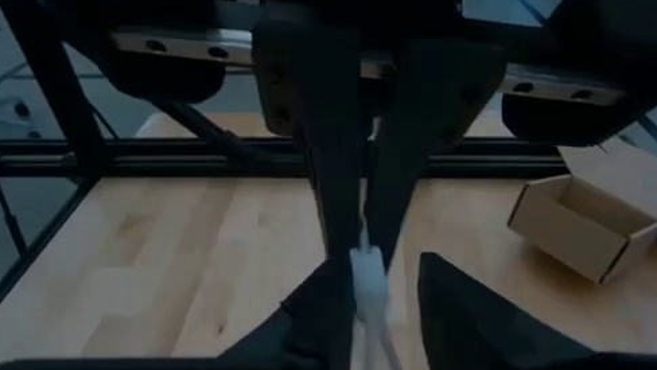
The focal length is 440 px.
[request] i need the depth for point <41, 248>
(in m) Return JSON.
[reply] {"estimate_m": 0.517}
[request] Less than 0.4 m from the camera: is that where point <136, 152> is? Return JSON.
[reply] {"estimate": false}
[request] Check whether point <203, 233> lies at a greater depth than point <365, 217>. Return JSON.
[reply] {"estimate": true}
